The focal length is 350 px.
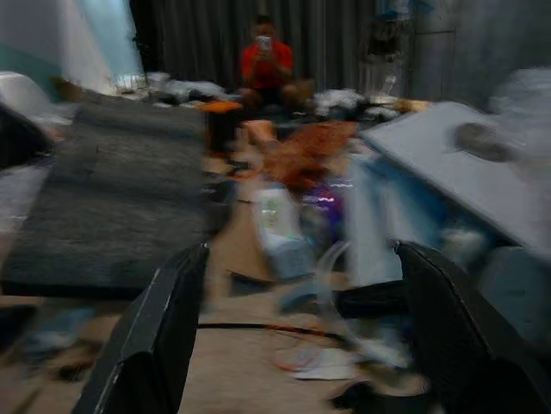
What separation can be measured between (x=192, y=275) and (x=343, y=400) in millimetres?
129

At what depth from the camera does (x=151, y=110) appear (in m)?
0.33

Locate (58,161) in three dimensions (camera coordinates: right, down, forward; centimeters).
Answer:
(-15.3, -2.8, 24.9)

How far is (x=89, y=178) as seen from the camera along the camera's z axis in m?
0.24

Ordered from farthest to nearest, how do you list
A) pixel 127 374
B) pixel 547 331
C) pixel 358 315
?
pixel 358 315 → pixel 547 331 → pixel 127 374

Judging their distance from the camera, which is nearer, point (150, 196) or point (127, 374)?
point (127, 374)

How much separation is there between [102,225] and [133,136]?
0.324 feet

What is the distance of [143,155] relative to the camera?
0.28m

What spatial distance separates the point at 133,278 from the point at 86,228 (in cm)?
4.8

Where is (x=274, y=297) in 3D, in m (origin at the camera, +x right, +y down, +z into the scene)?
(0.001, 0.069, 0.249)

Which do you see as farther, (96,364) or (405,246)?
(405,246)

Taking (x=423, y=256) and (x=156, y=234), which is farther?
(x=156, y=234)

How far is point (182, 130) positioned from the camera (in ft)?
1.03

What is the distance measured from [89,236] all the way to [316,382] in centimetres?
15.7

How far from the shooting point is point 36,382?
0.20 m

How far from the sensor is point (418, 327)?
90 millimetres

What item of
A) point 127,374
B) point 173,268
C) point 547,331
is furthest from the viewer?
point 547,331

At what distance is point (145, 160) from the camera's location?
10.82 inches

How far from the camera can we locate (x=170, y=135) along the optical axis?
1.002 ft

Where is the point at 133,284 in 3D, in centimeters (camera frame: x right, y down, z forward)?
(-7.9, 4.7, 19.7)

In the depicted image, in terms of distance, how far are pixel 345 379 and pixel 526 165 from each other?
14.3 centimetres

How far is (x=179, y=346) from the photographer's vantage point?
79 mm

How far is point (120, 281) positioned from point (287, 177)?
0.854 feet
